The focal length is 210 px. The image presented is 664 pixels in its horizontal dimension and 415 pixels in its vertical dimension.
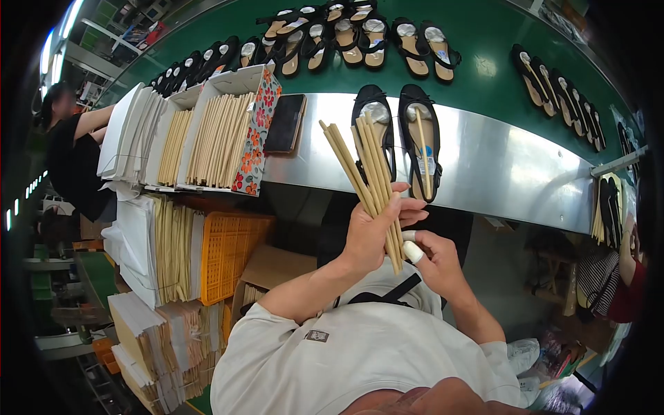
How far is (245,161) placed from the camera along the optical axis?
0.411 metres

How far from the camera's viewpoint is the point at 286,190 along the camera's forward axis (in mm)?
1250

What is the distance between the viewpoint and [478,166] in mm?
1301

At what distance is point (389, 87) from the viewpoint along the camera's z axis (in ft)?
1.602

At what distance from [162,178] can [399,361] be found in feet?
2.512

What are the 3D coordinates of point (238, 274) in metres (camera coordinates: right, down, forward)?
(-0.461, 0.354, 0.965)

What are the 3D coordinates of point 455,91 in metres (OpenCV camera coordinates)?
(0.351, -0.314, 0.455)

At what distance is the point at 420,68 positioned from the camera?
0.442 meters

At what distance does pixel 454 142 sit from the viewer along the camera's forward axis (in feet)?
4.328

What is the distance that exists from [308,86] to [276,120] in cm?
16.6

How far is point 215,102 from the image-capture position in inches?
18.56

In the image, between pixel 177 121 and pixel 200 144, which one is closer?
pixel 200 144

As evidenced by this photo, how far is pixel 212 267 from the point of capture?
30.41 inches

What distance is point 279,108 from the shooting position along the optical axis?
501 mm

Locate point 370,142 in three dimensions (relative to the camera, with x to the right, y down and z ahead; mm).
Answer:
(56, -85, 283)

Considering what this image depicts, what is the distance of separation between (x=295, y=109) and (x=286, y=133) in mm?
73

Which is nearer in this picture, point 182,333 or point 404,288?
point 404,288

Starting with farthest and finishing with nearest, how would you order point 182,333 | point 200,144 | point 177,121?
point 182,333
point 177,121
point 200,144

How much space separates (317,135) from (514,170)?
1495 mm

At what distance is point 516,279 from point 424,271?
47.95 inches

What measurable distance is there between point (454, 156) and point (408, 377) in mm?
1488

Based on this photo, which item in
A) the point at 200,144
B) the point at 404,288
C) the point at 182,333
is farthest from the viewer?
the point at 182,333

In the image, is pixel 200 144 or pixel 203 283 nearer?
pixel 200 144
